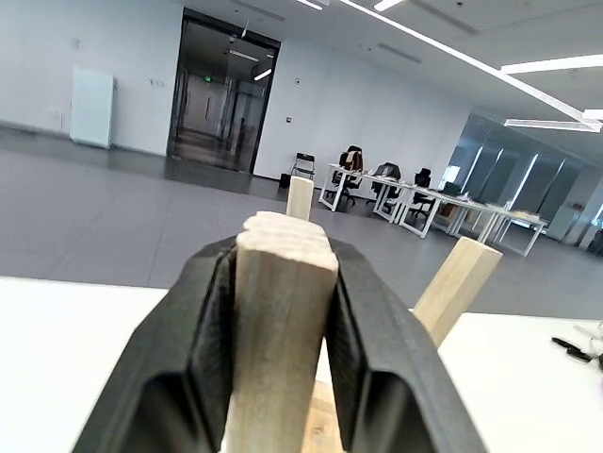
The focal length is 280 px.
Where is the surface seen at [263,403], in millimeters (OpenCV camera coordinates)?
(-9, 44, 75)

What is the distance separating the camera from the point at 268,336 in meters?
0.072

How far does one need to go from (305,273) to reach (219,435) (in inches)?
1.63

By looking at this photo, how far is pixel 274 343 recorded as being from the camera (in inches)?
2.87

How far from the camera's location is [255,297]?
0.225 ft

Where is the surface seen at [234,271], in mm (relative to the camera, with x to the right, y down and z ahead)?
(-17, 9, 75)

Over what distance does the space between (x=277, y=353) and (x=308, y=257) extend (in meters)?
0.027

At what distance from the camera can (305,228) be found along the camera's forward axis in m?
0.086

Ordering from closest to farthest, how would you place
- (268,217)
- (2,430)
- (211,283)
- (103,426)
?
(103,426) < (211,283) < (268,217) < (2,430)

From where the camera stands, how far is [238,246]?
6.7 centimetres

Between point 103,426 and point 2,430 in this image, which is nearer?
point 103,426

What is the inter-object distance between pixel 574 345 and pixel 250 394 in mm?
878

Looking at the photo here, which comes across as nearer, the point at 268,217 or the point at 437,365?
the point at 437,365

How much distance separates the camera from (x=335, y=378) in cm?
7.1

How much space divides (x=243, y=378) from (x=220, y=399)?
0.012 meters

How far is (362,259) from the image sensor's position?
0.080 metres

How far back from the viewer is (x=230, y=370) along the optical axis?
73mm

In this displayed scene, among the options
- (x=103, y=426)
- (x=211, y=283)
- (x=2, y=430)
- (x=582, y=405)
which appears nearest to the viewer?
(x=103, y=426)

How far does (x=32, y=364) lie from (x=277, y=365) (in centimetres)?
34.3

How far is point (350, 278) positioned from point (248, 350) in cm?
3.2

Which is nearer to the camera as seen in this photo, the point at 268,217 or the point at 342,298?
the point at 342,298

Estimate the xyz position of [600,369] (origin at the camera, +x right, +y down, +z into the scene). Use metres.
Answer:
(0.639, 0.280, 0.590)

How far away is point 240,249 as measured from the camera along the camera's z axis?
0.218 ft
